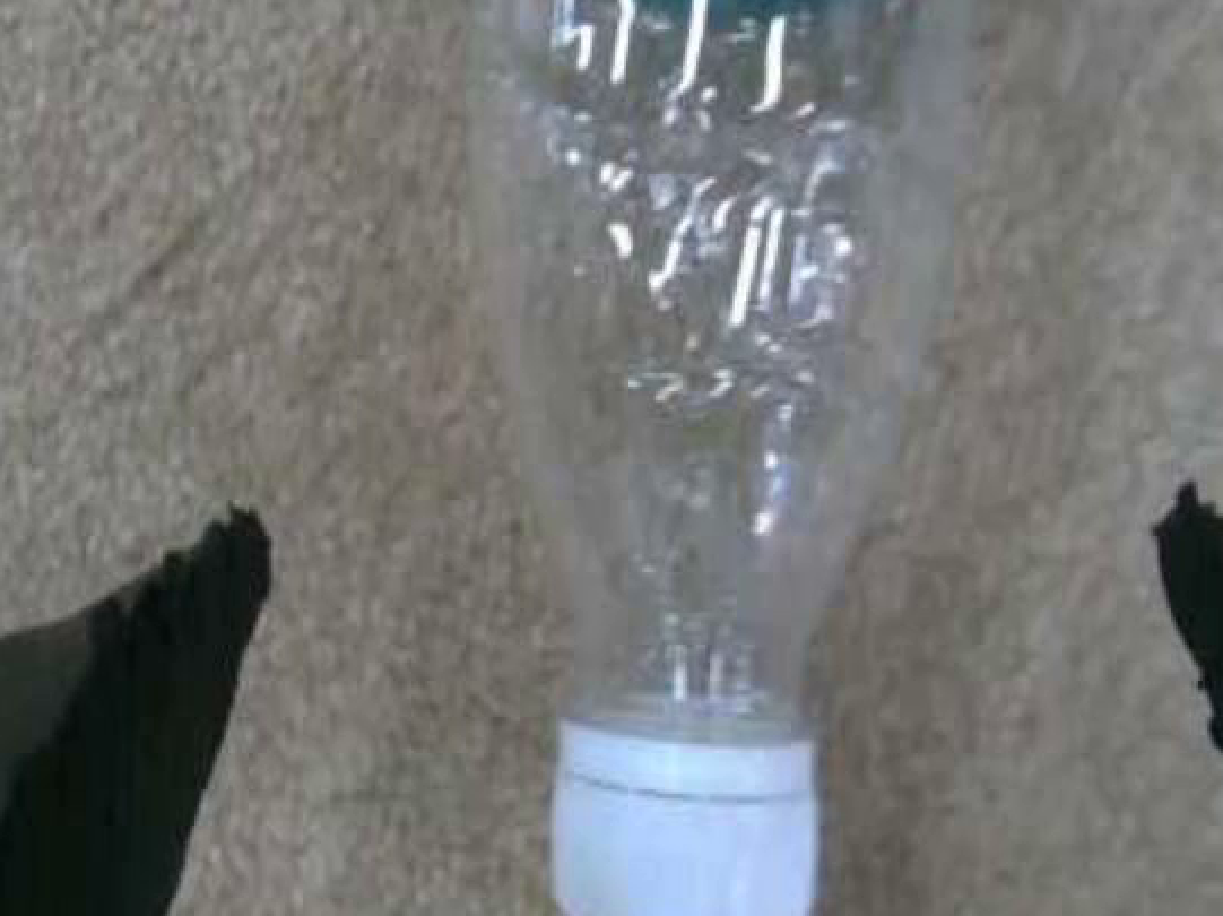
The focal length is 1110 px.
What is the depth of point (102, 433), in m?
0.170
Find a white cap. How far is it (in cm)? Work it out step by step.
Position in the image: (683, 840)
Endpoints: (553, 832), (817, 852)
Apparent size = sqrt((817 - 553)^2 + (852 - 832)^2) = 265 px
Real size ≈ 2.9 cm
Distance from the camera = focal length * real size / apparent size = 1110 * 2.9 / 265 = 12.1 cm
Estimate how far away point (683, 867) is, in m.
0.116
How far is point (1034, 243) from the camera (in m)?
0.146
